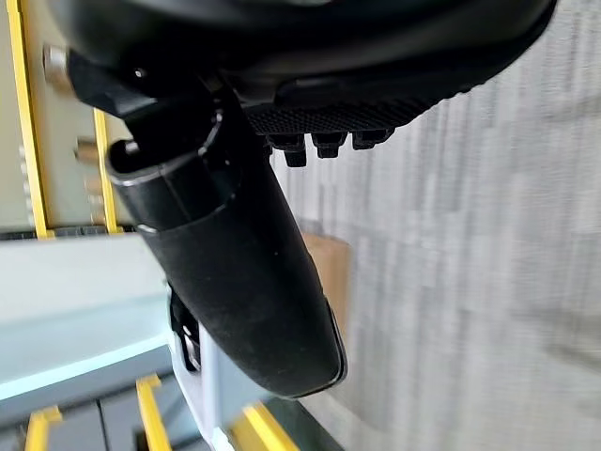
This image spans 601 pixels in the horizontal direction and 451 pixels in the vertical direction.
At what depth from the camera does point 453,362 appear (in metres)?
0.672

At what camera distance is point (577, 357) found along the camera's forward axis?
1.579 ft

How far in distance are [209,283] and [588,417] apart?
71.7cm

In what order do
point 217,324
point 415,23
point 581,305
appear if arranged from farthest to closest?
point 581,305 → point 217,324 → point 415,23

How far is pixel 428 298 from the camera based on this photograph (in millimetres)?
713

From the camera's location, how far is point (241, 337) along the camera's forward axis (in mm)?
77

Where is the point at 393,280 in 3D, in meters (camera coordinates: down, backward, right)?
(0.130, -0.796, 0.265)

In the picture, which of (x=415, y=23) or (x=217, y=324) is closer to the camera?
(x=415, y=23)

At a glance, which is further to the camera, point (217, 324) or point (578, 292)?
point (578, 292)

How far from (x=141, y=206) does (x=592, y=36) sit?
0.698 metres

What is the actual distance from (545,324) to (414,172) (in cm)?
41.0

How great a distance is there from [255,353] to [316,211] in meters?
0.992

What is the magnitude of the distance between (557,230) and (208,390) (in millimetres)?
822

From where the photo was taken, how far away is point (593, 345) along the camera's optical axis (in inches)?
18.22

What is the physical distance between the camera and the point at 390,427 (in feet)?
2.786

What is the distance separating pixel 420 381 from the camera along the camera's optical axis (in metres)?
0.752

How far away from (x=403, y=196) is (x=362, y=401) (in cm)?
67.9

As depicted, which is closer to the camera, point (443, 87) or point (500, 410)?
point (443, 87)

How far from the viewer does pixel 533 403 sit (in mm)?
539

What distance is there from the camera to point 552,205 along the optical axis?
0.501m

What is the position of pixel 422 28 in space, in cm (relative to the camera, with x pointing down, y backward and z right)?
(-3.1, -4.4, 1.9)

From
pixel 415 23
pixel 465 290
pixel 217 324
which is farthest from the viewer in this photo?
pixel 465 290

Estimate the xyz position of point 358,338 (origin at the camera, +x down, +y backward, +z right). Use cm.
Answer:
(34.3, -93.4, 19.3)
